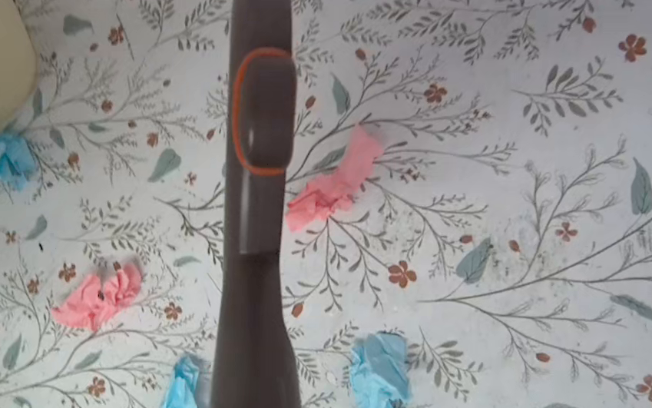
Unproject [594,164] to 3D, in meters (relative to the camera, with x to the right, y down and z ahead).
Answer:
(0.176, -0.022, 0.379)

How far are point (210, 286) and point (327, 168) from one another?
0.12 m

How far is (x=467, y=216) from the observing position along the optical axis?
1.255 ft

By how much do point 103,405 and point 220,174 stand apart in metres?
0.20

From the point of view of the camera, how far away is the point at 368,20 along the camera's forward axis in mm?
424

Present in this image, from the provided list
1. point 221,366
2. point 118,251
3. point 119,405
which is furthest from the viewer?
point 118,251

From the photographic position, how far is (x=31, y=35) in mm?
470

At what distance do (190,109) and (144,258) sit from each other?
0.12 meters

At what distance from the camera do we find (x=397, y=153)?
15.69 inches

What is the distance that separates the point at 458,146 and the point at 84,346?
13.01 inches

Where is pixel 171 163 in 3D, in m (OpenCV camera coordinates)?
(-0.131, -0.031, 0.423)

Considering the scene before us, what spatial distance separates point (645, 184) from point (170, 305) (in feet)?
1.13

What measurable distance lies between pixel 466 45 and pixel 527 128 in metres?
0.07

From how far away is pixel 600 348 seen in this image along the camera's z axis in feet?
1.16

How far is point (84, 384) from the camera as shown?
393 mm

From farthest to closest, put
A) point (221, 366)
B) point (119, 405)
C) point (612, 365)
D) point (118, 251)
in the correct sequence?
1. point (118, 251)
2. point (119, 405)
3. point (612, 365)
4. point (221, 366)

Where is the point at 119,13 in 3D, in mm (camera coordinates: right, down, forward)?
(-188, -159, 460)

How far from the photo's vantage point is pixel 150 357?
0.39 metres

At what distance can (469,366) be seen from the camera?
0.36 metres

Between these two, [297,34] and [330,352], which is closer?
[330,352]

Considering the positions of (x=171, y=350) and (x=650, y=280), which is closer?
(x=650, y=280)

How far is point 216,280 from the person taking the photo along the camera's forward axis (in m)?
0.40
